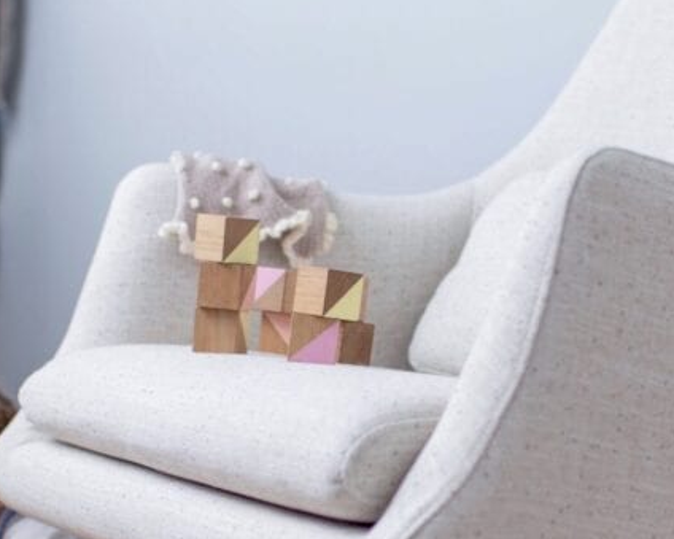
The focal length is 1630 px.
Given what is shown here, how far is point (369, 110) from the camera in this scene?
7.39 feet

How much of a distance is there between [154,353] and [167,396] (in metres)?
0.13

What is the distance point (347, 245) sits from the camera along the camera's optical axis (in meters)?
1.54

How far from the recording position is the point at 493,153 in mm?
2151

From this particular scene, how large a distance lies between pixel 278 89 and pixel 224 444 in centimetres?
131

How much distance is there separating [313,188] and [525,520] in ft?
2.11

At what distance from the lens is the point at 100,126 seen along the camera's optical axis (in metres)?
2.49

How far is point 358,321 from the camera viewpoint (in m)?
1.31

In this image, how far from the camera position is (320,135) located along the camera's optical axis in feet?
7.54

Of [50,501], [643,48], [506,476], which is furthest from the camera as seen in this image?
[643,48]

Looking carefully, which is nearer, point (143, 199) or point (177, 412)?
point (177, 412)

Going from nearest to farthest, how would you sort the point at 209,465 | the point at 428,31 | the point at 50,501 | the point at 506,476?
the point at 506,476
the point at 209,465
the point at 50,501
the point at 428,31

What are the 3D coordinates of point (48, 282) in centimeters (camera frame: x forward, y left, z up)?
(251, 44, -2)

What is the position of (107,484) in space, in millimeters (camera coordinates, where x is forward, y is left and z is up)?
(1211, 171, -160)

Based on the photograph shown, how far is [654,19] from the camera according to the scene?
154 cm

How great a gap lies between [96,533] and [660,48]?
2.28 ft

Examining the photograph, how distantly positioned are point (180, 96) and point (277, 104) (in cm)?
17

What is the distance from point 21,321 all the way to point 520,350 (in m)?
1.71

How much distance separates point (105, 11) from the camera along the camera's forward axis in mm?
2488

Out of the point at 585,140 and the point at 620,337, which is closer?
the point at 620,337

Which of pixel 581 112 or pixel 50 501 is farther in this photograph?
pixel 581 112

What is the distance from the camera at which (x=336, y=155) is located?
7.48ft

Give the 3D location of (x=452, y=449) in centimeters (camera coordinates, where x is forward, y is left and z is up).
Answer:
(93, -7, -10)
